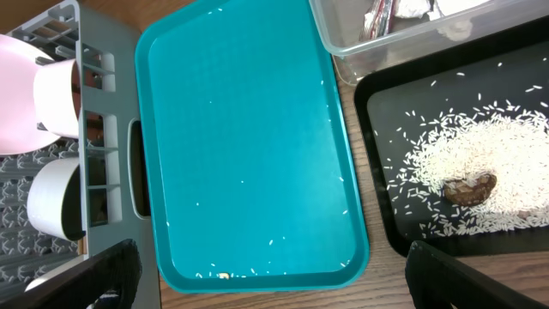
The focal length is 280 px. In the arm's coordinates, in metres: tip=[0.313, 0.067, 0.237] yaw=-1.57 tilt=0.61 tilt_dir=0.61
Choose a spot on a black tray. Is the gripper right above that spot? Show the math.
Black tray: pixel (515, 47)
Spot straight below the gripper: (350, 196)
Gap right in the picture: about 0.154 m
Gap up in the picture: about 0.146 m
Picture right, in the arm's axes = (cos(yaw), sin(yaw)) = (cos(-1.57), sin(-1.57)) = (0.001, -1.000)
Picture up, in the arm's axes = (-sin(yaw), cos(yaw)) = (1.000, 0.001)
Move = gap right * picture right + gap up * picture up = 0.154 * (0.001, -1.000) + 0.146 * (1.000, 0.001) = (0.146, -0.154) m
Target = tip + move = (0.313, 0.067) + (0.146, -0.154) = (0.459, -0.087) m
Length of the move = sqrt(0.146^2 + (-0.154)^2) = 0.212 m
Lined up (within 0.02 m)? 0.212 >= 0.02, so no
